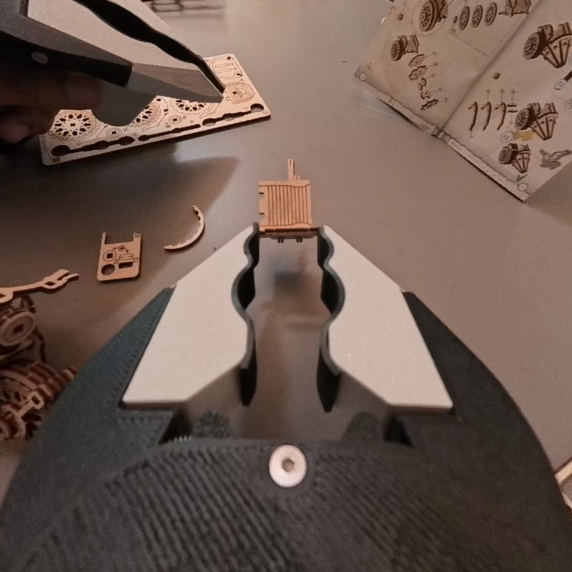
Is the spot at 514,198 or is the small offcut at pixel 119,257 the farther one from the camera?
spot at 514,198

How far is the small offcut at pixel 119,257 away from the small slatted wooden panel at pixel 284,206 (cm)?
10.1

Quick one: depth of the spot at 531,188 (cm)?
21.5

